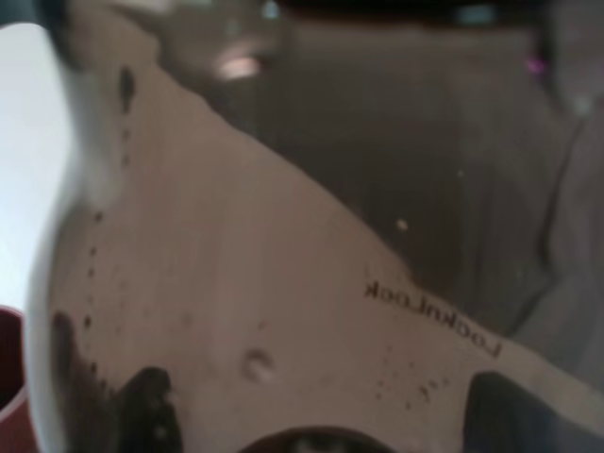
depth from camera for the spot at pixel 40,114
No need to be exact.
573 mm
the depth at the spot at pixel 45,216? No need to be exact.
491 mm
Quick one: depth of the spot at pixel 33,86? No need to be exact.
602 mm
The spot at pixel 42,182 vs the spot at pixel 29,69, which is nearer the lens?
The spot at pixel 42,182
